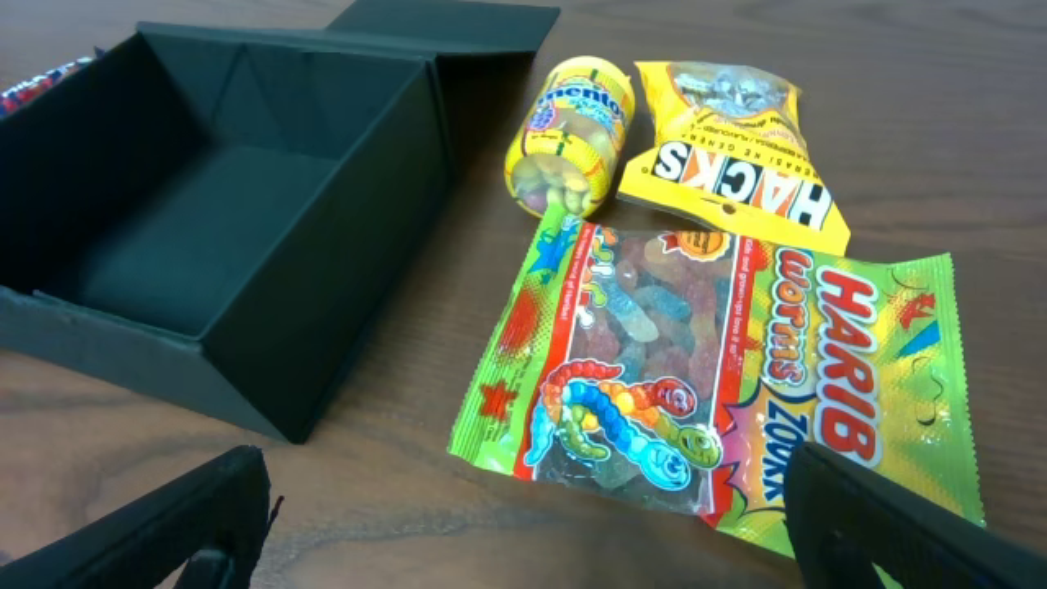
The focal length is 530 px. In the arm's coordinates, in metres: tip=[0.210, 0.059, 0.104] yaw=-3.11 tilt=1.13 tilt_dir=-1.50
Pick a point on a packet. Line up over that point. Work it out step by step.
Packet: at (642, 321)
Where the gripper would land: below the picture
Error right in the picture ≈ 0.043 m
Error up in the picture ≈ 0.097 m
Picture right, in the arm's axes = (cos(yaw), sin(yaw)) = (cos(-3.11), sin(-3.11)) = (-1.000, -0.032)
Picture up, in the arm's axes = (-sin(yaw), cos(yaw)) = (0.032, -1.000)
Move = error right × picture right + error up × picture up = 0.043 × (-1.000, -0.032) + 0.097 × (0.032, -1.000) = (-0.040, -0.098) m
New position = tip + move = (0.210, 0.059) + (-0.040, -0.098) = (0.170, -0.039) m
Distance to move = √((-0.040)² + (-0.098)²) = 0.106 m
Lined up before the move (within 0.02 m)? 0.106 ≥ 0.02, so no
